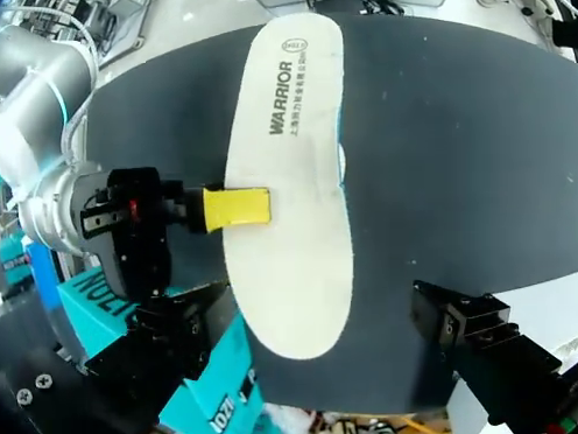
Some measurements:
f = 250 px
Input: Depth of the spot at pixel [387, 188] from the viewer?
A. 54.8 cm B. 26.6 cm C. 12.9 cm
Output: B.
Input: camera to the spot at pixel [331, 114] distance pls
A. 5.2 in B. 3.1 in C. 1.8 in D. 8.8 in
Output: A.
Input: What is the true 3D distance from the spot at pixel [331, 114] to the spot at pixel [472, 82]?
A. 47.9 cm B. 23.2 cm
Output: B.
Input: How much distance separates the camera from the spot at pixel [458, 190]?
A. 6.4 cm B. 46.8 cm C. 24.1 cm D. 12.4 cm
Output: C.
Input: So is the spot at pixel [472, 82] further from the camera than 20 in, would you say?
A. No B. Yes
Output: A.
